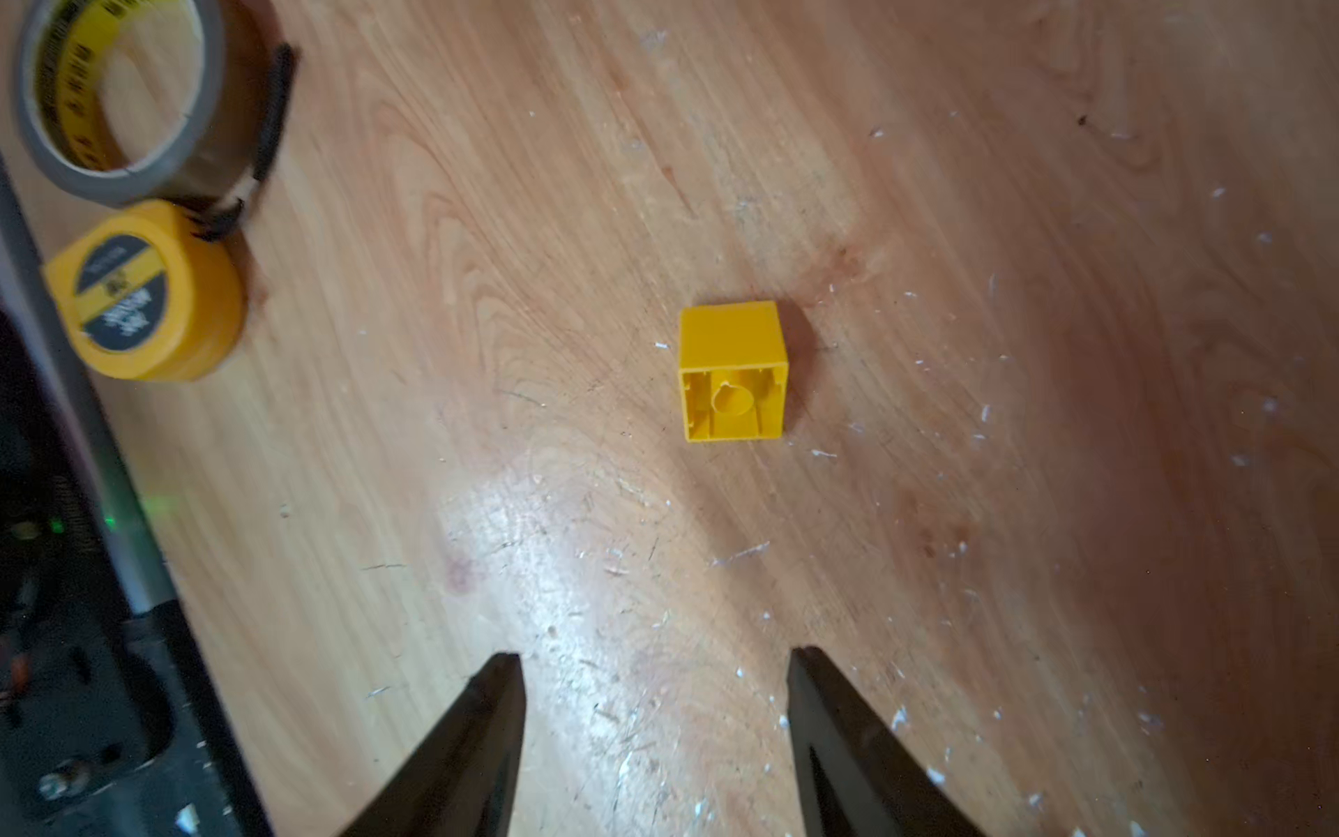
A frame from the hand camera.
More than 5 centimetres wide: is that true of the yellow brick? Write 1 for yes and 0 for no. Answer: 0
The table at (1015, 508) is how far from the camera, in centimetres? Roughly is fine. Answer: about 15 centimetres
Say the depth of the yellow brick. Use centimetres. Roughly is fine. Answer: about 14 centimetres
